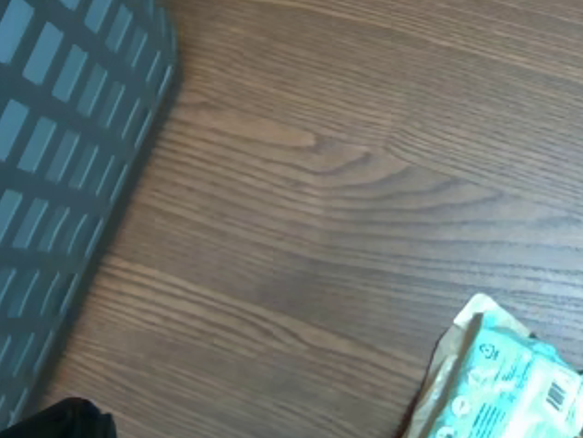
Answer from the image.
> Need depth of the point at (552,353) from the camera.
About 346 mm.
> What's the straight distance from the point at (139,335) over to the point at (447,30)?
About 300 mm.
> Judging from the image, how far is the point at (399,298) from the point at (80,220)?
About 198 mm.
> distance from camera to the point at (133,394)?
About 420 mm.
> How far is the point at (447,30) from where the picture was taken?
About 416 mm.
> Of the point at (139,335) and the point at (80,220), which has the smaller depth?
The point at (80,220).
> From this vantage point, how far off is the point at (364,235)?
About 404 mm.
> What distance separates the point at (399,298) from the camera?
About 392 mm.
